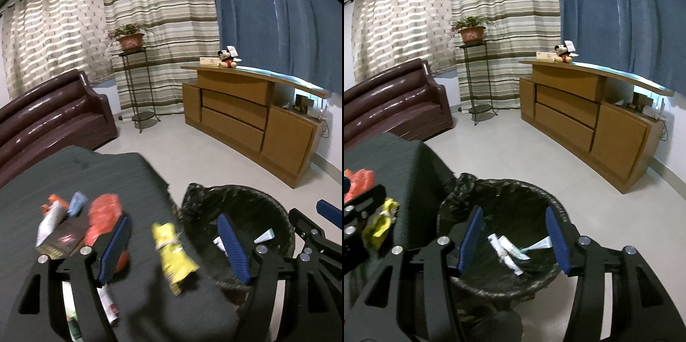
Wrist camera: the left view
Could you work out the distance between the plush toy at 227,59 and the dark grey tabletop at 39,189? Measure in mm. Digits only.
1348

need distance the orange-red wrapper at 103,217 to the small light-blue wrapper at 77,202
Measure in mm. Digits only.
94

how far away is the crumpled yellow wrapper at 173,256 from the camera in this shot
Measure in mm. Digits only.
136

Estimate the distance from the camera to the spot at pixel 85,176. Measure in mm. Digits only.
284

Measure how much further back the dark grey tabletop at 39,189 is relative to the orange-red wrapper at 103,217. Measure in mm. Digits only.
129

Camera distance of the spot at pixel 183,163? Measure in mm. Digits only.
1186

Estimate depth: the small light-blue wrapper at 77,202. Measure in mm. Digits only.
207

